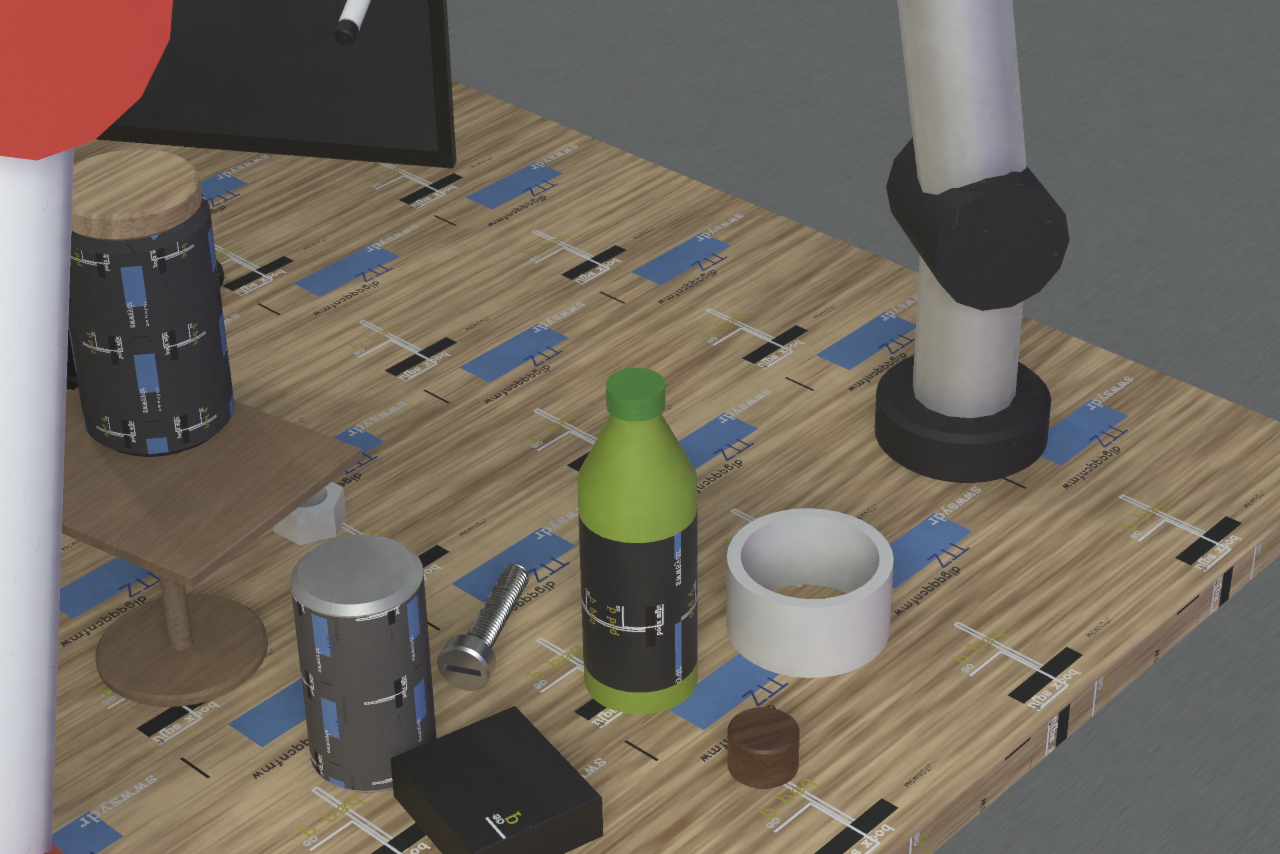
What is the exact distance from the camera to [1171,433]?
154.1cm

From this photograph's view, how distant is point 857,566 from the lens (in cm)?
139.4

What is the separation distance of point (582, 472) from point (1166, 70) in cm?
271.1

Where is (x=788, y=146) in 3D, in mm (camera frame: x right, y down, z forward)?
(215, -406, 3596)

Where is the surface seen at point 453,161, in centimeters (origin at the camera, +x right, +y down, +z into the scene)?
(-11.6, -16.5, 154.5)

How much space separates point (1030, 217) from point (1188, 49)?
2562mm

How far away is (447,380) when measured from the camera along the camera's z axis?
1604 mm

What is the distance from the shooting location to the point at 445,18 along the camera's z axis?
4.900 feet

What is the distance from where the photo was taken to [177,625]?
4.440 feet

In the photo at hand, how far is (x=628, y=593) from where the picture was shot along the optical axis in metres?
1.280

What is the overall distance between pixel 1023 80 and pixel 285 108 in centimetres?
238.4

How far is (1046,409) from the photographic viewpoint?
1.506m

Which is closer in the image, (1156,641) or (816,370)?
(1156,641)

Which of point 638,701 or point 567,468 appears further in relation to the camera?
point 567,468

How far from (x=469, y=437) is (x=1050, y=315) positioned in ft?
5.804

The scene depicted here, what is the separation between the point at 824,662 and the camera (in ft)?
4.404

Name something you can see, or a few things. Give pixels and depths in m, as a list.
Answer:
- jar (146, 305): 1.246 m
- cylinder (763, 747): 1.262 m
